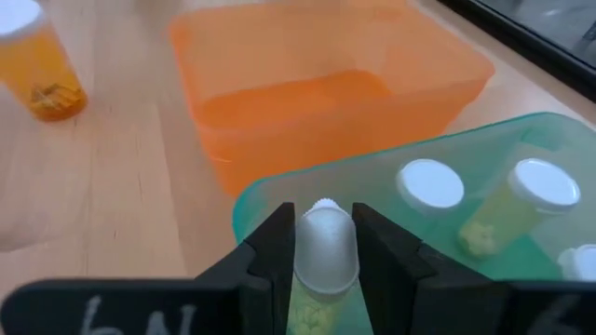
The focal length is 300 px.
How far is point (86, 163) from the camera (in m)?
0.192
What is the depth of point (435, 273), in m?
0.060
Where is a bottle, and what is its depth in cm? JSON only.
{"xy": [536, 195], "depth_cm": 12.5}
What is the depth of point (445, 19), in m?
0.405
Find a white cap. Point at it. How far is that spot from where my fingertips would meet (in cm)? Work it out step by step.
Where the fingertips would meet: pixel (325, 219), depth ≈ 10.9 cm
White cap: pixel (429, 181), depth ≈ 13.1 cm
Forward = object depth - fingertip depth = 13.1 - 10.9 = 2.2 cm
Right of the fingertips ≈ 4.7 cm
Down from the fingertips ≈ -1.3 cm
Total distance = sqrt(forward^2 + right^2 + down^2) = sqrt(2.2^2 + 4.7^2 + (-1.3)^2) = 5.3 cm
